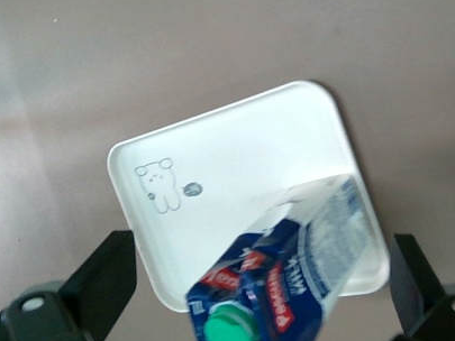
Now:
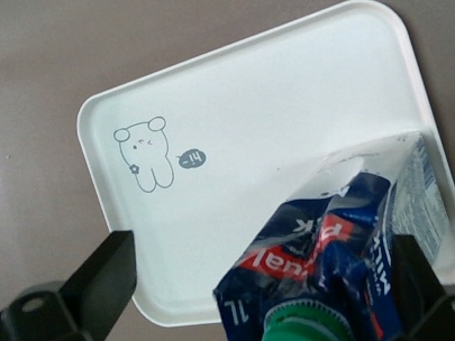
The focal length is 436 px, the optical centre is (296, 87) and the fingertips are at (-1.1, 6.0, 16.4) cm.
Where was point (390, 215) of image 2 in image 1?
[308, 243]
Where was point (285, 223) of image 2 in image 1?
[236, 251]
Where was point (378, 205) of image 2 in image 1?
[285, 243]
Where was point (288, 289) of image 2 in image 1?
[224, 295]
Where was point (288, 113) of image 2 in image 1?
[258, 159]
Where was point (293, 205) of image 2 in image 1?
[244, 237]
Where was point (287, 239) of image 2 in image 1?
[234, 262]
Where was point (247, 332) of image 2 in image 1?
[203, 320]
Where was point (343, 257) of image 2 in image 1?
[251, 279]
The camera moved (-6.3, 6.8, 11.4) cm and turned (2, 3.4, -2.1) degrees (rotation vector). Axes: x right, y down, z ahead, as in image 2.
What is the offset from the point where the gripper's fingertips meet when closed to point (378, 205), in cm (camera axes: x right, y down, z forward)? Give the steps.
Same point in image 1: (285, 243)
Lens distortion: small
Without the rotation = (285, 243) rotated by (-2, -3.4, 2.1) degrees = (253, 260)
Parallax in x = 253 - 378 = -125 px
Pixels from centre = 253 - 296 = -43 px
Depth = (focal length * move right - pixels from centre * move ahead) / parallax = (436 * (-6.3) - (-43) * 11.4) / (-125) = (-2746.8 - (-490.2)) / (-125) = -2256.6 / (-125) = 18.1 cm
Right of the camera = (x - centre x) * depth / focal length = (378 - 296) * 18.1 / 436 = 3.4 cm
Down from the camera = (y - centre y) * depth / focal length = (205 - 87) * 18.1 / 436 = 4.9 cm
From the fingertips = (right, down, depth) - fingertips = (3.4, 4.9, 18.1) - (-1.1, 6.0, 16.4) = (4.5, -1.1, 1.7) cm
Would closing now pinch that exact spot? no
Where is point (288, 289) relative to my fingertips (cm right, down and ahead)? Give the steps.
Same point in image 1: (224, 295)
Lens distortion: small
Without the rotation = (224, 295) rotated by (-2, -3.4, 2.1) degrees = (187, 313)
Parallax in x = 187 - 288 = -101 px
Pixels from centre = 187 - 296 = -109 px
Depth = (focal length * move right - pixels from centre * move ahead) / parallax = (436 * (-6.3) - (-109) * 11.4) / (-101) = (-2746.8 - (-1242.6)) / (-101) = -1504.2 / (-101) = 14.9 cm
Right of the camera = (x - centre x) * depth / focal length = (288 - 296) * 14.9 / 436 = -0.3 cm
Down from the camera = (y - centre y) * depth / focal length = (289 - 87) * 14.9 / 436 = 6.9 cm
From the fingertips = (right, down, depth) - fingertips = (-0.3, 6.9, 14.9) - (-1.1, 6.0, 16.4) = (0.8, 0.9, -1.5) cm
Would closing now pinch that exact spot? yes
